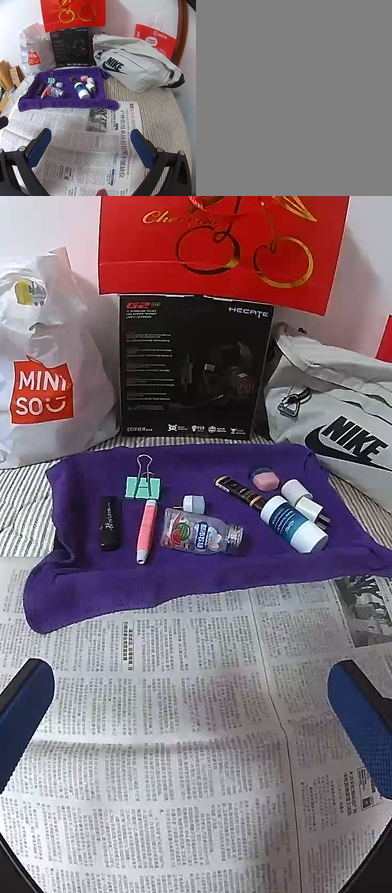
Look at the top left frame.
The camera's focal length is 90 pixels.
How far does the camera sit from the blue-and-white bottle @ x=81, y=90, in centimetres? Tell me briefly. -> The depth of the blue-and-white bottle @ x=81, y=90 is 32.1 cm.
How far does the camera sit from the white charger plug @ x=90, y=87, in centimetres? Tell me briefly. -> The depth of the white charger plug @ x=90, y=87 is 34.4 cm.
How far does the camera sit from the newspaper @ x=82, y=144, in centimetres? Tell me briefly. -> The depth of the newspaper @ x=82, y=144 is 22.9 cm.
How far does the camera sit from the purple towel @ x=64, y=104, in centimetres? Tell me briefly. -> The depth of the purple towel @ x=64, y=104 is 30.0 cm.
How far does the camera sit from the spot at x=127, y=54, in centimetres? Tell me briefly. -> The depth of the spot at x=127, y=54 is 33.5 cm.
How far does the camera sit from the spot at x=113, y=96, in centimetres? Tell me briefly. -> The depth of the spot at x=113, y=96 is 35.8 cm.
